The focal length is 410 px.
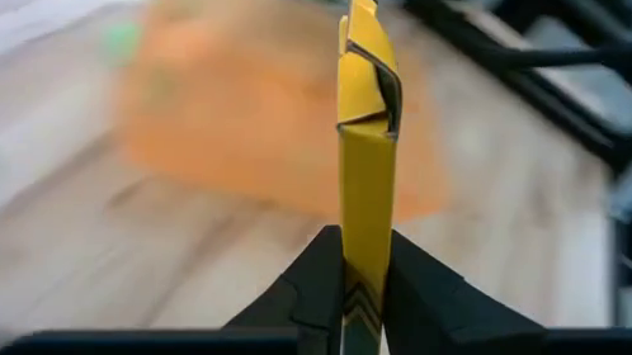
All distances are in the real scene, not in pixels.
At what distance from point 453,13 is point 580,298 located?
413mm

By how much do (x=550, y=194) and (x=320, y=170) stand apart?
1.046 ft

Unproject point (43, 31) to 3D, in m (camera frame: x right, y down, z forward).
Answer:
(-0.222, -0.120, 0.333)

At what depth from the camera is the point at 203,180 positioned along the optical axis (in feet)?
1.061

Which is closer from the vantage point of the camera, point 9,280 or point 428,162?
point 9,280

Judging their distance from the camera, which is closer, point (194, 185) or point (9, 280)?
point (9, 280)

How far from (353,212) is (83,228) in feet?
0.822

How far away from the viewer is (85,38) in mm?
346

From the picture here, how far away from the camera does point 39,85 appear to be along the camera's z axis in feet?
1.007

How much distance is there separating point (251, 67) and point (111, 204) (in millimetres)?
197

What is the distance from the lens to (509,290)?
1.301 ft

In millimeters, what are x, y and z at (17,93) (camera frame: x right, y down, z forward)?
(-216, -61, 297)

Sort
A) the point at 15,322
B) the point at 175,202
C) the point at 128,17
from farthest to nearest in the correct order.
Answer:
the point at 128,17 → the point at 175,202 → the point at 15,322

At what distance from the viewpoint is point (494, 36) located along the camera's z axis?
634 millimetres

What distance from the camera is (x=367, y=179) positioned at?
0.073 metres

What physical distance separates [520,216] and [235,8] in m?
0.395

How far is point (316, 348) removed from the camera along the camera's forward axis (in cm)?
5.0

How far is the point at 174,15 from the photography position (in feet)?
1.325

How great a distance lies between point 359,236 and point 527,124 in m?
0.577

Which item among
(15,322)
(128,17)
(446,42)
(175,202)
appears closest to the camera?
(15,322)

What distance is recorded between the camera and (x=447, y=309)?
2.51 inches

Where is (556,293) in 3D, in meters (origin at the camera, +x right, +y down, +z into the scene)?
(0.250, 0.121, 0.422)

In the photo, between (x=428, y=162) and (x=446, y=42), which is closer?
(x=428, y=162)
